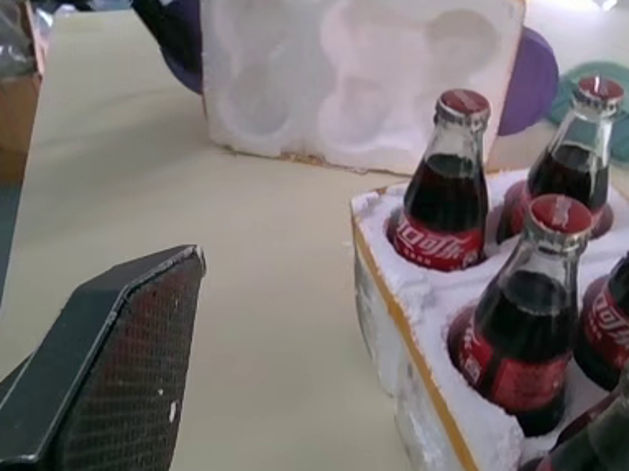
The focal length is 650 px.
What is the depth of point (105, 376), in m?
0.066
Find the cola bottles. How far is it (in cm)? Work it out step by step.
Pixel: (534, 306)
Opposite edges: (477, 304), (577, 320)
Span in the image = √((577 - 477)² + (320 - 304)²) = 101 px
Real span ≈ 4.5 cm
Distance = focal length · real span / span in the image = 650 · 4.5 / 101 = 29.0 cm
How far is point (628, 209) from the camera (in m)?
0.409
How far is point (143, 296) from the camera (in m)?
0.077
